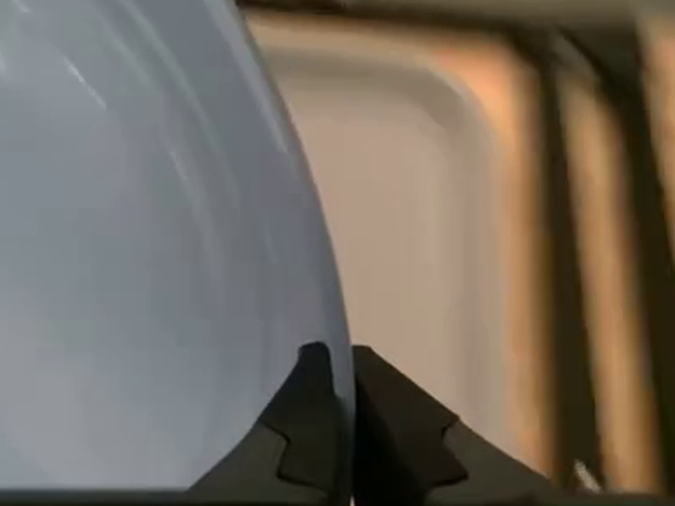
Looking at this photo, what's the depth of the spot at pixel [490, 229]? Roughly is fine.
~30 centimeters

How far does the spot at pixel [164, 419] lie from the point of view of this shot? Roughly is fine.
~13 centimeters

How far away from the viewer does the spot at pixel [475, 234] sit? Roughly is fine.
~30 centimeters

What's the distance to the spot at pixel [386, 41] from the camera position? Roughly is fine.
~34 centimeters

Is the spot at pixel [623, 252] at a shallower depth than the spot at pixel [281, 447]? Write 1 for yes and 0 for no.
0

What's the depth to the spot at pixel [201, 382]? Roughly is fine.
~13 centimeters

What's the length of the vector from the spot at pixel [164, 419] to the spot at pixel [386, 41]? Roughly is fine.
~28 centimeters

